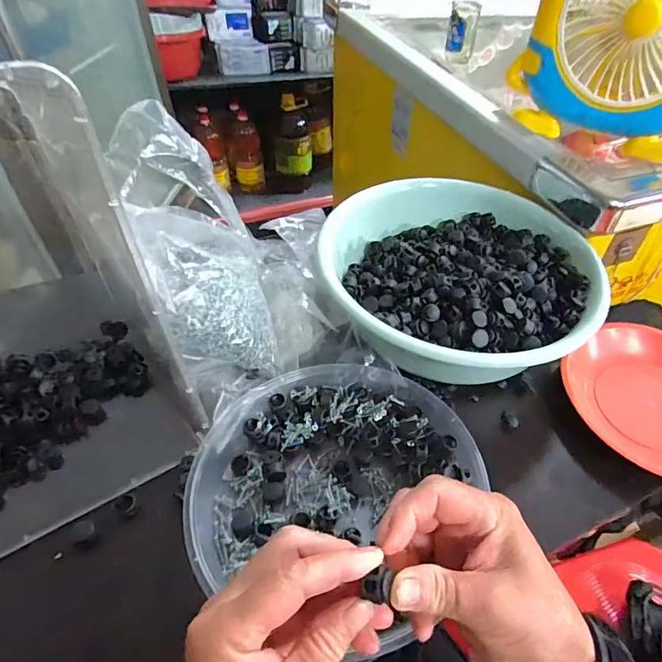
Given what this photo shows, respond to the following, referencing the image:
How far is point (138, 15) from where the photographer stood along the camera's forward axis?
3.880 ft

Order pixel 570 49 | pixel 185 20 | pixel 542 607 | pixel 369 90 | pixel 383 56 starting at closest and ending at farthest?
pixel 542 607 < pixel 570 49 < pixel 383 56 < pixel 369 90 < pixel 185 20

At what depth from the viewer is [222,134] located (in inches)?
73.25

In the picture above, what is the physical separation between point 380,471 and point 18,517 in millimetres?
386

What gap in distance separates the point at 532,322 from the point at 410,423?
0.490ft

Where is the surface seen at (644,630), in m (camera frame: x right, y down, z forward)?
(0.394, 0.376, 0.513)

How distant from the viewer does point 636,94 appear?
55.2cm

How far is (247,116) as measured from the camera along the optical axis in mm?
1819

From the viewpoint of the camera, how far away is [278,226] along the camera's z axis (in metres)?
0.514

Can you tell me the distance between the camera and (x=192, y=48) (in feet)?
5.106

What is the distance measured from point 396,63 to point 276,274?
50.8 cm

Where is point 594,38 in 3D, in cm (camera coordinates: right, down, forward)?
(32.9, -36.1, 53.6)

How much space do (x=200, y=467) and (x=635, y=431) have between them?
42.7 centimetres

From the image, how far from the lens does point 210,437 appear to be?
394mm

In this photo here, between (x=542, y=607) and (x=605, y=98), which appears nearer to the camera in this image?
(x=542, y=607)

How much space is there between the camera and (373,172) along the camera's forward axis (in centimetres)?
128.7

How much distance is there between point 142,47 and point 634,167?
119.3 cm

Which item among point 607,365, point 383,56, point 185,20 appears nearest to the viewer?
point 607,365

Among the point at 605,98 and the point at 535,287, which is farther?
the point at 605,98

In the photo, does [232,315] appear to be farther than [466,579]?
Yes

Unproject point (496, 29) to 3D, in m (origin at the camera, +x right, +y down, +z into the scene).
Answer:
(0.646, -1.157, 1.709)

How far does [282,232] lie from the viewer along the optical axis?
1.678 ft

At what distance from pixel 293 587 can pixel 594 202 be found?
1.645 feet
